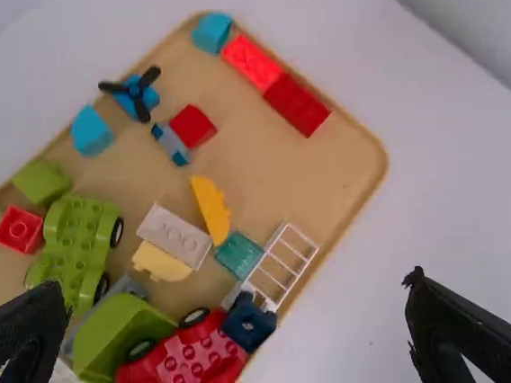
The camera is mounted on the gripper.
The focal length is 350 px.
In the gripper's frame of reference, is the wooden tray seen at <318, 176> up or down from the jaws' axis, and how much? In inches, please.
Down by 3.6 inches.
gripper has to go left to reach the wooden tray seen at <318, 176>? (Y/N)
N.
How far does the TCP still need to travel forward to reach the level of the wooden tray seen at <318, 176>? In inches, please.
9.8 inches.
